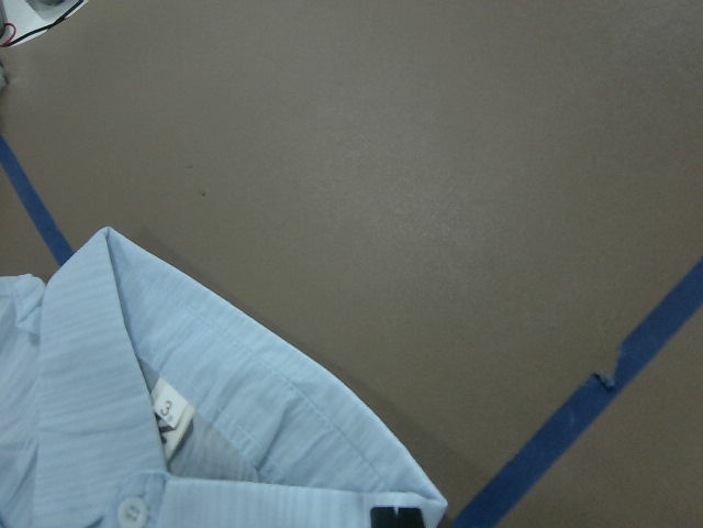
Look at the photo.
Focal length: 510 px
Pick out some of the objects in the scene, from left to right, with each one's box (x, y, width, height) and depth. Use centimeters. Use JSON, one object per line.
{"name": "blue tape", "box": [0, 136, 74, 129], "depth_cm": 27.9}
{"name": "blue tape", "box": [454, 261, 249, 267], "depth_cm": 16.7}

